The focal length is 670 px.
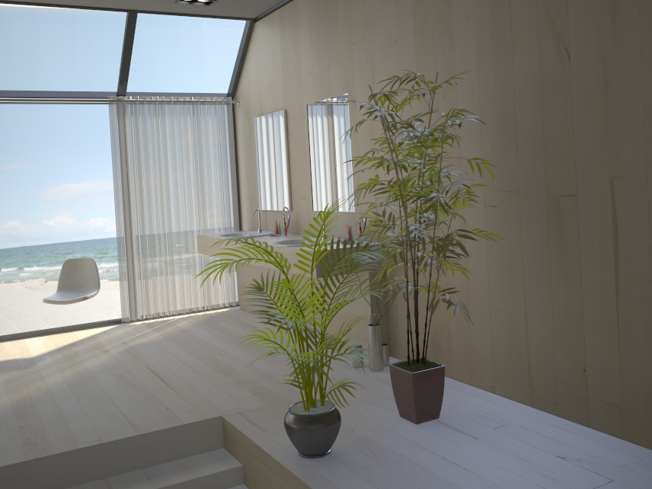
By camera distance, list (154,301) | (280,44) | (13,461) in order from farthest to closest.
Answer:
(154,301) > (280,44) > (13,461)

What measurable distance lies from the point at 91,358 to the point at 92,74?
39.8 ft

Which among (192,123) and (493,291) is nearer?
(493,291)

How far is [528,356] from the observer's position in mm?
3523

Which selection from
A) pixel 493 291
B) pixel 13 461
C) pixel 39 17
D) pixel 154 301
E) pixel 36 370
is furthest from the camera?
pixel 39 17

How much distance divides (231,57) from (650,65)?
575 inches

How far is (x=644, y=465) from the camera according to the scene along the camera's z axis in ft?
9.20

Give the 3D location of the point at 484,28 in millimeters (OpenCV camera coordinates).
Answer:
(851, -1155, 3531)

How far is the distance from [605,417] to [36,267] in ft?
47.9

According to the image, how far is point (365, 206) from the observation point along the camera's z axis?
476 cm

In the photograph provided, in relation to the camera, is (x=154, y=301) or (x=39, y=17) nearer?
(x=154, y=301)

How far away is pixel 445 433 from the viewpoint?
327 centimetres

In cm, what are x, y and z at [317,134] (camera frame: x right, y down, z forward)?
(-7, -87, 528)

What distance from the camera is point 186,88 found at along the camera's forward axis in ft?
53.1

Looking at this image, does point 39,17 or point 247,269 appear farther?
point 39,17

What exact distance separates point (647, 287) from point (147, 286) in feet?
15.1

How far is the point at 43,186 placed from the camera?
15388 mm

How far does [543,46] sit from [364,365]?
2311 millimetres

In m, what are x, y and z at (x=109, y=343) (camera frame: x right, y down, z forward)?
(-1.76, 0.80, 5.57)

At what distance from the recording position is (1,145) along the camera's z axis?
1497 cm

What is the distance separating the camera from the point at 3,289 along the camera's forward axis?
49.9 ft

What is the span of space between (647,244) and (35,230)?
48.8 feet

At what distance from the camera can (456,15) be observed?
3.71 m
